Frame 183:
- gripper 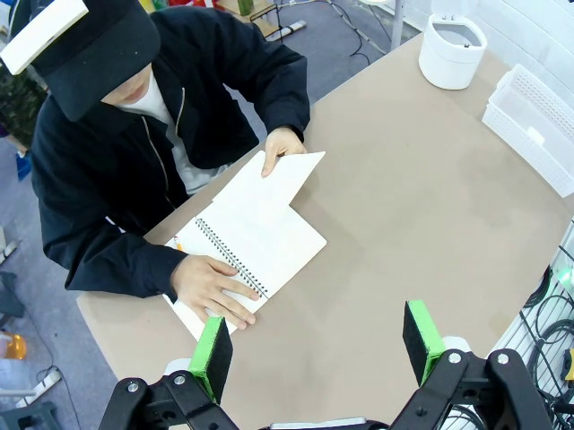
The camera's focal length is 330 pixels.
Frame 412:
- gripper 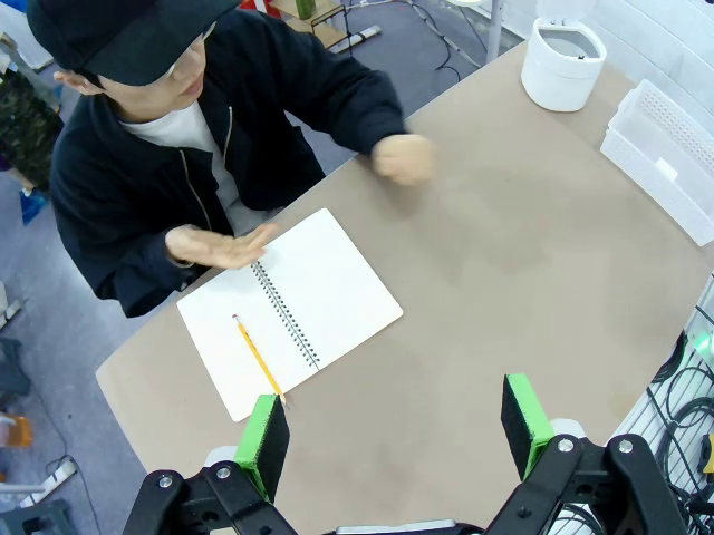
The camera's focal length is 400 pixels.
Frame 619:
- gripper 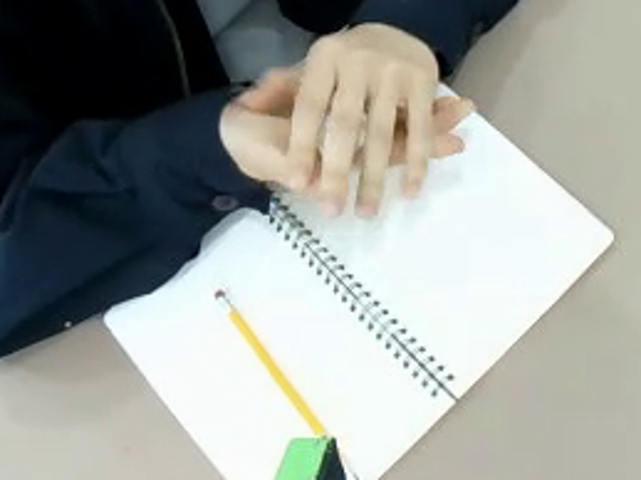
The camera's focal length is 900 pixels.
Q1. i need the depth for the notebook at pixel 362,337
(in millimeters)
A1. 562 mm.

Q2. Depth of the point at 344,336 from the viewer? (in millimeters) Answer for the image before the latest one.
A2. 550 mm.

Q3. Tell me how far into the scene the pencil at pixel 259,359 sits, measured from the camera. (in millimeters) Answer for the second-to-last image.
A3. 545 mm.

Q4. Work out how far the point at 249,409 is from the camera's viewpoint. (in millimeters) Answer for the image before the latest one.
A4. 525 mm.

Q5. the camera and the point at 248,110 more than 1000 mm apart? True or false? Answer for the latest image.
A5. False.

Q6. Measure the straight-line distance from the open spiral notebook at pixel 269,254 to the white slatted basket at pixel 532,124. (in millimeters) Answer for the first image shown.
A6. 689 mm.

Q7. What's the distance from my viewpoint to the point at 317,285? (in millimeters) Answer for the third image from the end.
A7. 536 mm.

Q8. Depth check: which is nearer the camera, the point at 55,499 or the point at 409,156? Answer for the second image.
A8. The point at 409,156.

